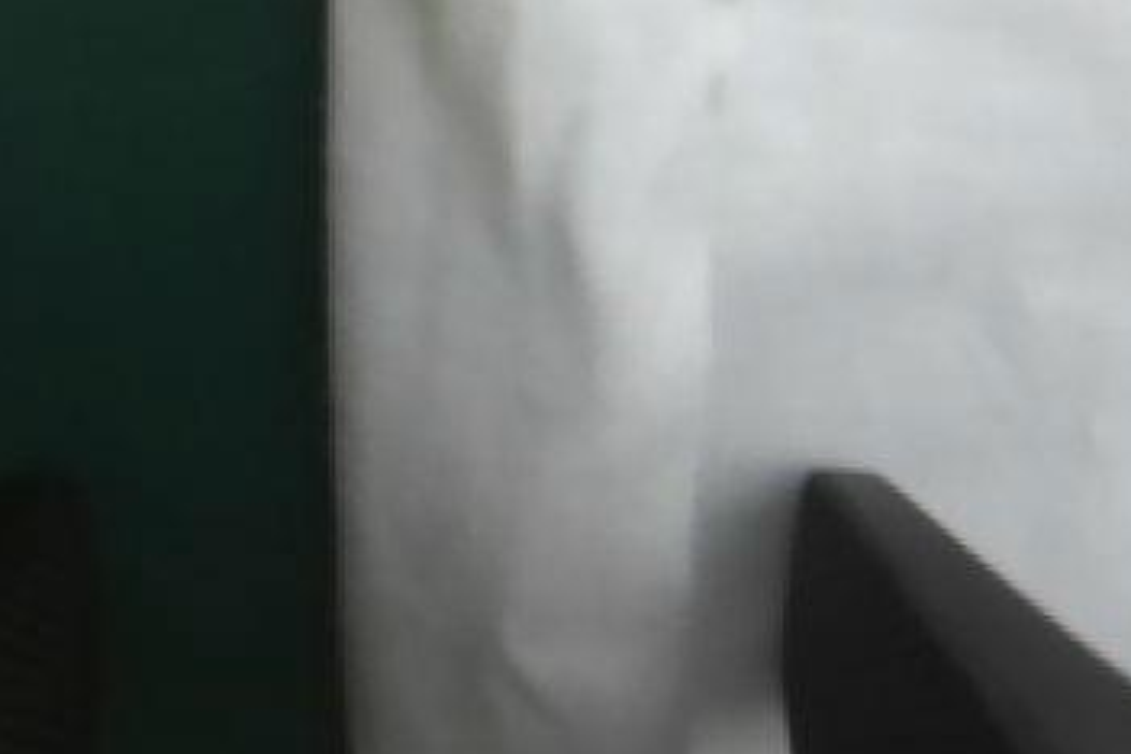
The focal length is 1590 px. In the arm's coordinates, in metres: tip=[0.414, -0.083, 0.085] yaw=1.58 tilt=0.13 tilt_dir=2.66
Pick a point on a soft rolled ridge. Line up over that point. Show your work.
Soft rolled ridge: pixel (533, 281)
Spot straight below the gripper: (459, 583)
Offset right in the picture ≈ 0.005 m
Offset up in the picture ≈ 0.025 m
Picture right, in the arm's axes = (cos(yaw), sin(yaw)) = (cos(1.58), sin(1.58)) = (-0.009, 1.000)
Picture up, in the arm's axes = (-sin(yaw), cos(yaw)) = (-1.000, -0.009)
Move = offset right × picture right + offset up × picture up = 0.005 × (-0.009, 1.000) + 0.025 × (-1.000, -0.009) = (-0.025, 0.005) m
Goal = tip + move = (0.414, -0.083) + (-0.025, 0.005) = (0.389, -0.078) m
Distance to move = √((-0.025)² + 0.005²) = 0.025 m
Lined up already (within 0.02 m)? 0.025 ≥ 0.02, so no
